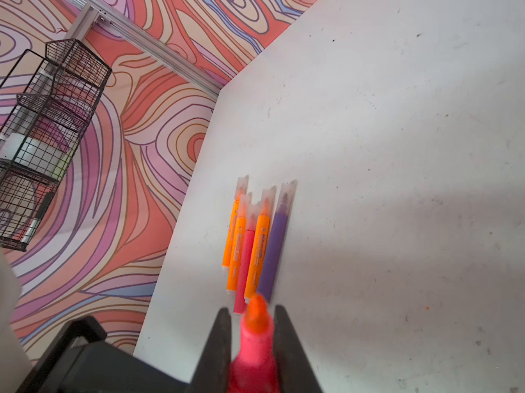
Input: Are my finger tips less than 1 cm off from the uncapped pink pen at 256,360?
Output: no
